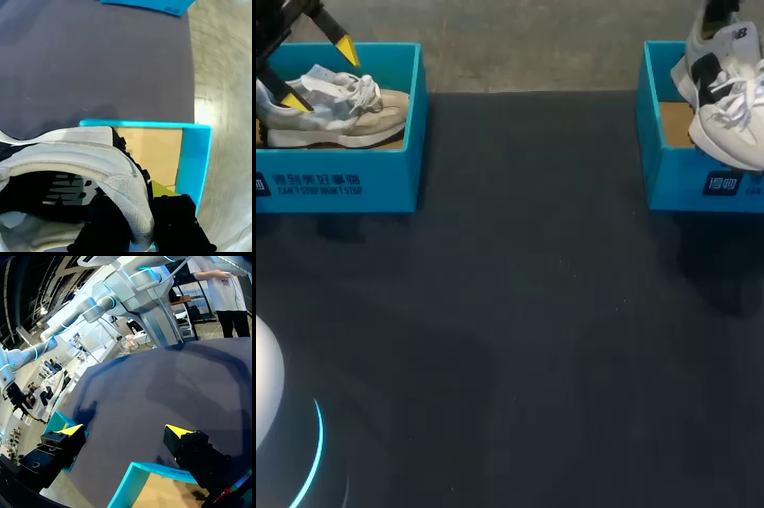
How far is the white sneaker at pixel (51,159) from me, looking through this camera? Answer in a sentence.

The camera sees the white sneaker at pixel (51,159) at a depth of 0.075 m.

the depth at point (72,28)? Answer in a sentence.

From the lens, point (72,28) is about 0.360 m away.

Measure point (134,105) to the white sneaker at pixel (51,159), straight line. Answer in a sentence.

From point (134,105) to the white sneaker at pixel (51,159) it is 0.351 m.

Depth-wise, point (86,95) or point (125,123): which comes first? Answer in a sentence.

When point (86,95) and point (125,123) are compared by distance to the camera, the closer is point (125,123).

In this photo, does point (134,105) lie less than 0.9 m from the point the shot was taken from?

yes

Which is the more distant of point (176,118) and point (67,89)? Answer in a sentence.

Between point (176,118) and point (67,89), the more distant from the lens is point (176,118).

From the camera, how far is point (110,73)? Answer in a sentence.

Point (110,73) has a depth from the camera of 0.394 m.

